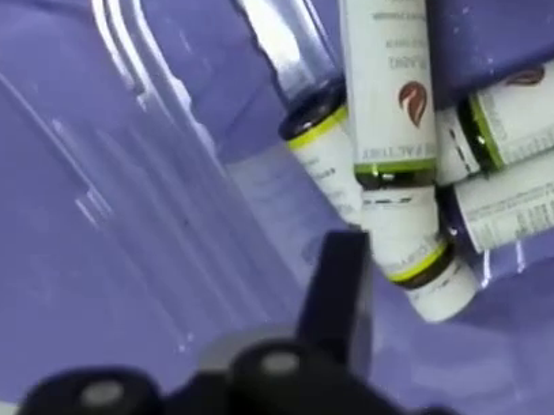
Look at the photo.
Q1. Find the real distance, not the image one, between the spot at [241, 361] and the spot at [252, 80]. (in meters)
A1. 0.196 meters

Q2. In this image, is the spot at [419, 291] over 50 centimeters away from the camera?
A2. nope

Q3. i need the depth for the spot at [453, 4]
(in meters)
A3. 0.292 meters

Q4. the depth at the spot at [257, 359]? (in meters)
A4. 0.118 meters

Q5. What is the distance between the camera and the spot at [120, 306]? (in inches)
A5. 13.5 inches

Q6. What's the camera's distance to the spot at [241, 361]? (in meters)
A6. 0.119 meters

